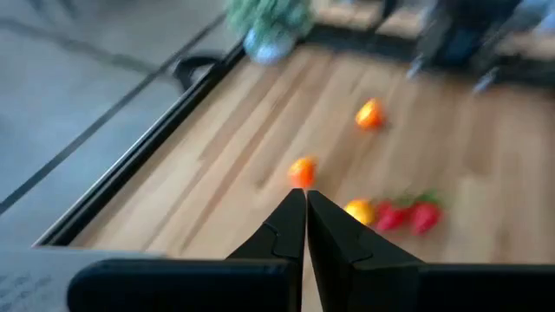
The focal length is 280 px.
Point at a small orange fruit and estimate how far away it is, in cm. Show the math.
Pixel: (303, 168)
Edge pixels: (289, 172), (315, 172)
Span in the image = 315 − 289 = 26 px
Real span ≈ 3.4 cm
Distance from the camera = focal length × real span / span in the image = 280 × 3.4 / 26 = 36.6 cm
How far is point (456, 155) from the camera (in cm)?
37.6
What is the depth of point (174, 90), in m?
1.890
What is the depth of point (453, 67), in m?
0.467
